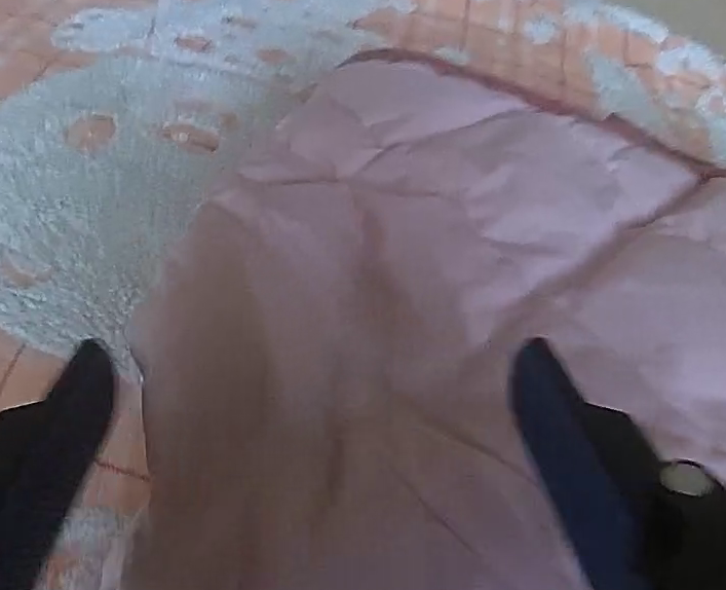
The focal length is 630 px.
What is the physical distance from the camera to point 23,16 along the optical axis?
0.318 meters

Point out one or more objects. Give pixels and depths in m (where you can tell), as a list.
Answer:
- orange-and-white fleece blanket [24,193]: 0.247 m
- quilted pale-pink garment [516,320]

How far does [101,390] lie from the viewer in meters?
0.098

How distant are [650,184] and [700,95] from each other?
0.324 metres

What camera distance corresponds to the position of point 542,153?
0.212 metres

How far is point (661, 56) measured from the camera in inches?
18.58

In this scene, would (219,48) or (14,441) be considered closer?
(14,441)

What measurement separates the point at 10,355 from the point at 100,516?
6.9 cm

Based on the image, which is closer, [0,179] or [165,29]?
[0,179]

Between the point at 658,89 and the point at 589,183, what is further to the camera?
the point at 658,89

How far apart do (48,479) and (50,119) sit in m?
0.252

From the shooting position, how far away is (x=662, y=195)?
0.711ft

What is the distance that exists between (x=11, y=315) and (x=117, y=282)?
0.045 meters

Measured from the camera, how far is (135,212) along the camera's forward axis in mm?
259

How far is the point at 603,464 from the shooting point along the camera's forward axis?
81 millimetres

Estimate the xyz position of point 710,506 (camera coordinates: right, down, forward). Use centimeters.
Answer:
(4.5, 2.9, 7.0)

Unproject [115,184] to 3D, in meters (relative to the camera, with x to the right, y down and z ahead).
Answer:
(-0.110, -0.047, 0.264)

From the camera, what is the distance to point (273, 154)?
19.3 centimetres
